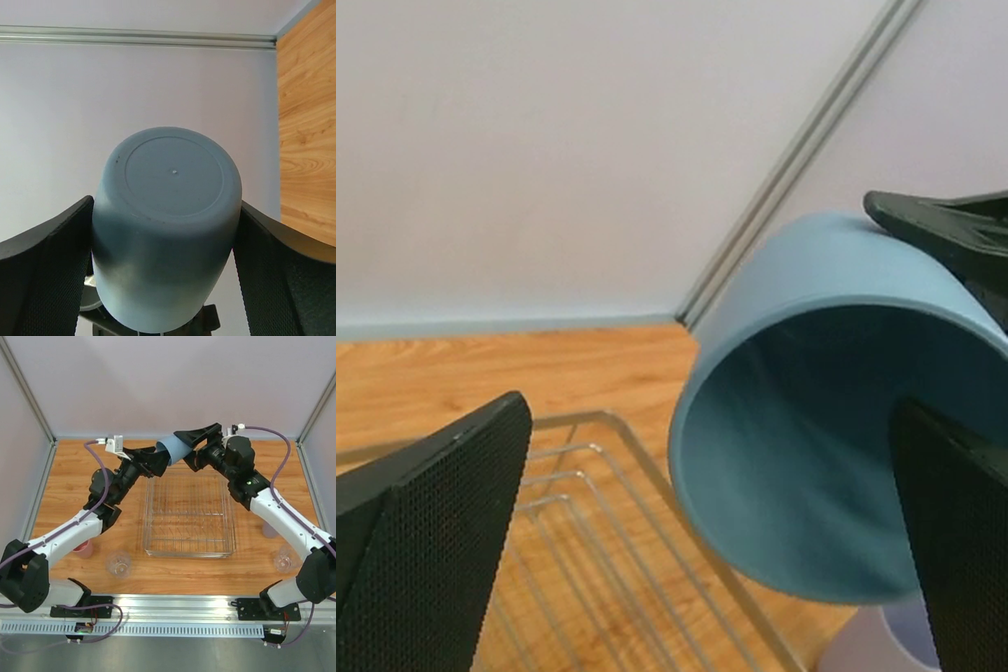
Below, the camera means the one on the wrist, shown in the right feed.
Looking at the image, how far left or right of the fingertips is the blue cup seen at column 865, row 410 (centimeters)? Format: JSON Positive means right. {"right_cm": 4.3}
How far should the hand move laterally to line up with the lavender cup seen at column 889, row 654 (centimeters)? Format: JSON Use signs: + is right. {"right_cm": 14.0}
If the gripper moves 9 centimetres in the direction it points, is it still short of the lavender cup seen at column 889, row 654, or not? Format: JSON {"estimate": false}
